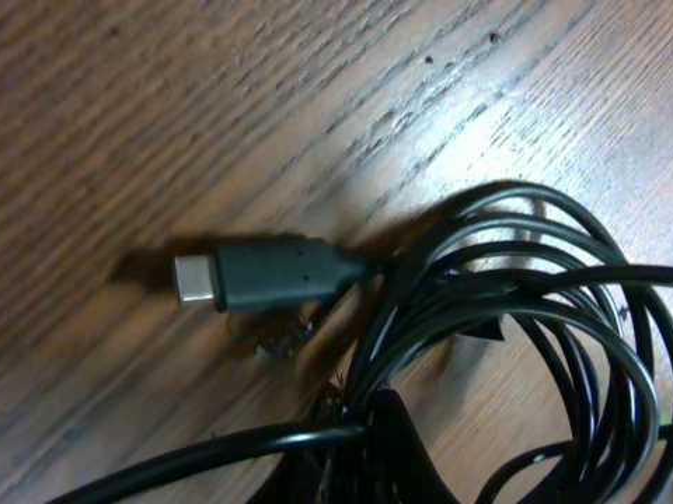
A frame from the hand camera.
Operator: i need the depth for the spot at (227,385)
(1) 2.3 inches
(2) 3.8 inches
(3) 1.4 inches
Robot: (2)
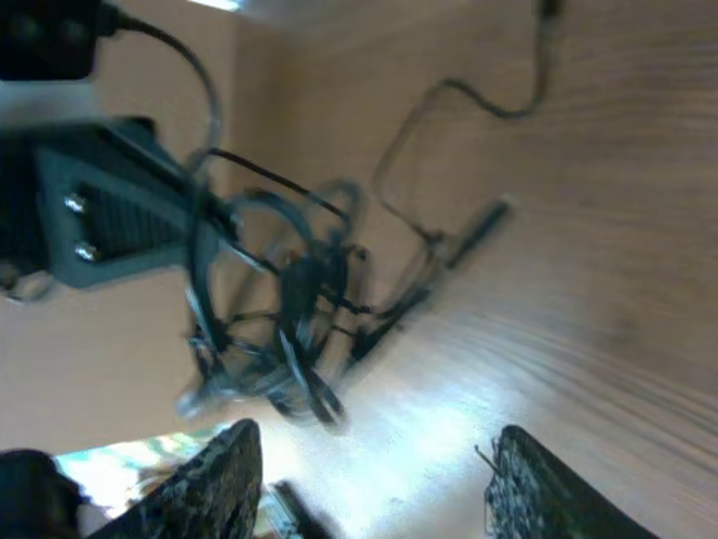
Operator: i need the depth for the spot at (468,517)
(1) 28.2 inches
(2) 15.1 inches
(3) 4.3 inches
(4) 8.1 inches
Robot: (2)
